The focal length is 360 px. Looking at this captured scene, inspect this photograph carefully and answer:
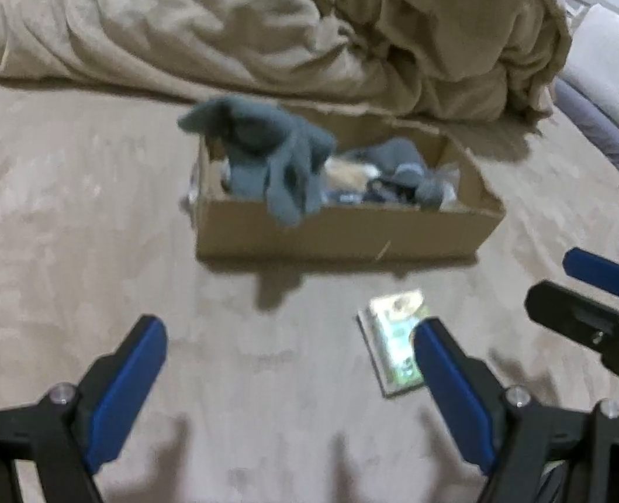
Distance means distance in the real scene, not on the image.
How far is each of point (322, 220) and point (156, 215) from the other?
0.439 feet

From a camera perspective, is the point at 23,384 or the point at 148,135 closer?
the point at 23,384

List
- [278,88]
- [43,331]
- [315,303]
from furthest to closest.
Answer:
[278,88] → [315,303] → [43,331]

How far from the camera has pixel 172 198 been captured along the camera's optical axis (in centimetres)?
28.3

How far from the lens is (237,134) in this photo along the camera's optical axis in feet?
0.731

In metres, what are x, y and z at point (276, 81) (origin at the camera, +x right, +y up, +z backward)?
(-0.039, 0.209, -0.404)

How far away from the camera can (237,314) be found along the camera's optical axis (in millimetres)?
233

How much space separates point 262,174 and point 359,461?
191mm

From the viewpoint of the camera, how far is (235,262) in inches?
10.18

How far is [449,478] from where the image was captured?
193 mm

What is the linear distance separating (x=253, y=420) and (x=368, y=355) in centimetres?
9.1

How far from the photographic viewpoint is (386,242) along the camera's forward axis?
27.5 cm

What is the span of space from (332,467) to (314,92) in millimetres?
412

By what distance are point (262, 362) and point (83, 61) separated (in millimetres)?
421

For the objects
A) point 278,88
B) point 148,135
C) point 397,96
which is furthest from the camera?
point 397,96

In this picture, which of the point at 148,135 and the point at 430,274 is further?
the point at 148,135

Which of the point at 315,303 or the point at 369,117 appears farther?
the point at 369,117

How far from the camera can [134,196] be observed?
27.4 centimetres

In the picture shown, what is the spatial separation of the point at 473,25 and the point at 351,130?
229 mm

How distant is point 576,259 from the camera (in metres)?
0.180

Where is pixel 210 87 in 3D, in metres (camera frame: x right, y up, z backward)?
(-0.120, 0.200, -0.394)

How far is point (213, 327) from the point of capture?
0.729 feet

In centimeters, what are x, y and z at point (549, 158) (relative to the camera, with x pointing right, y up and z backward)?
(49.9, 18.0, -60.0)
